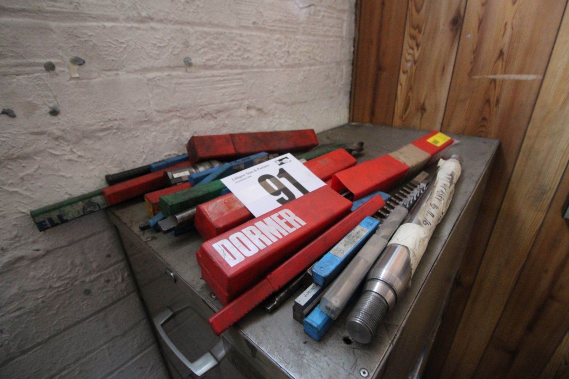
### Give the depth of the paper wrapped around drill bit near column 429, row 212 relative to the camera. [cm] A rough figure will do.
60 cm

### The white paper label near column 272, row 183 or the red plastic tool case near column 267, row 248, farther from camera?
the white paper label

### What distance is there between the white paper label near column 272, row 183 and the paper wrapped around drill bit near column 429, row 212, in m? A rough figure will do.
0.31 m

